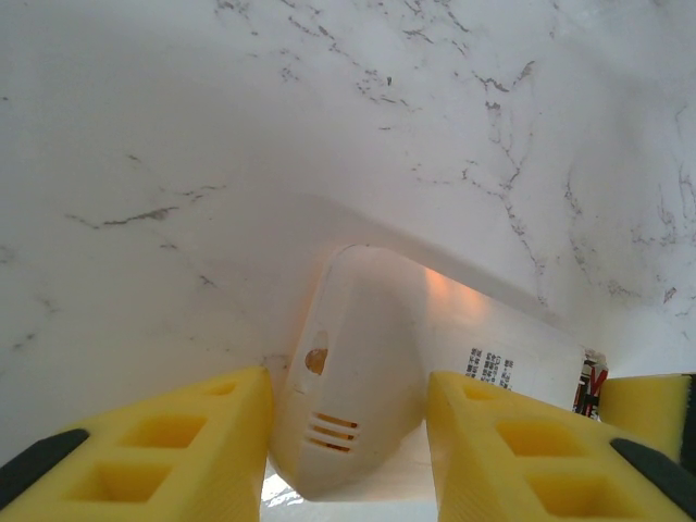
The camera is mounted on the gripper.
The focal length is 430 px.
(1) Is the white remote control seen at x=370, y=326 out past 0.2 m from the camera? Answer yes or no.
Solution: No.
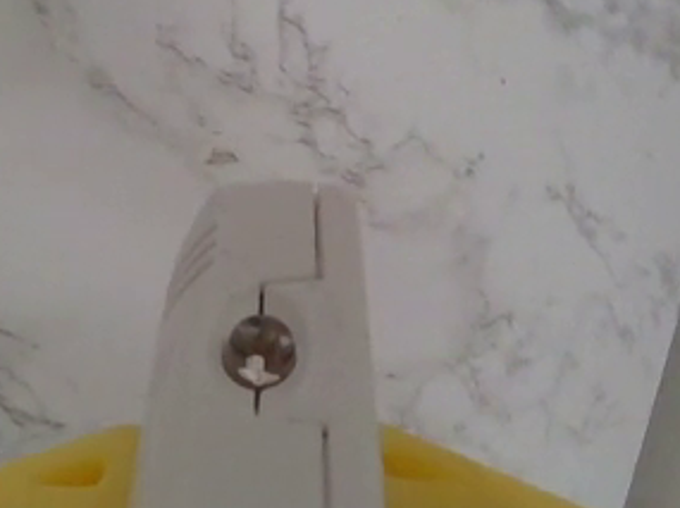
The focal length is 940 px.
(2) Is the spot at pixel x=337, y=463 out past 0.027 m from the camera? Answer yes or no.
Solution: Yes.
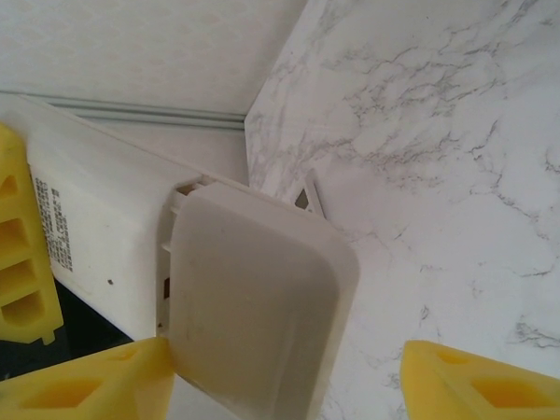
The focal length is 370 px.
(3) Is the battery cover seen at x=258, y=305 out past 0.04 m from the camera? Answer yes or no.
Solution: Yes.
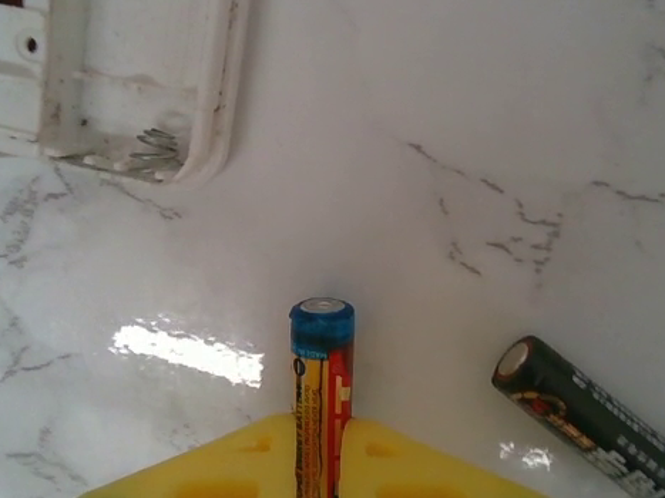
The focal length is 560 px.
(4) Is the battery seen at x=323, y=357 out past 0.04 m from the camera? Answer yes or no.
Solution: Yes.
